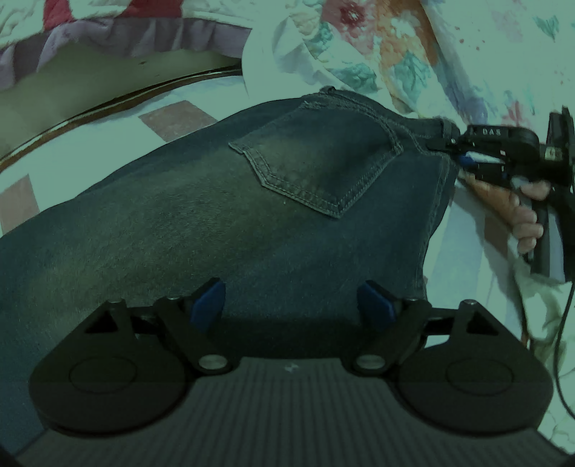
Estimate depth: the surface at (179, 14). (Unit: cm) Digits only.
25.1
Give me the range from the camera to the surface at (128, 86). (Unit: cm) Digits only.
23.7
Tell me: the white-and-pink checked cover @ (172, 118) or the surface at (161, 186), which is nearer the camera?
surface at (161, 186)
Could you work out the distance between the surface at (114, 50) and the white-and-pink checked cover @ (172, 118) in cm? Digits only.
16.0
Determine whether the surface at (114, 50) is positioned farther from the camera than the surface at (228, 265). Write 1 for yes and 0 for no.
1
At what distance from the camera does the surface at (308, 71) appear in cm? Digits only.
34.2
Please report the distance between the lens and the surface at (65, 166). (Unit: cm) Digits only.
14.7
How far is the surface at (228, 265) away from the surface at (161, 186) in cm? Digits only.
6.7
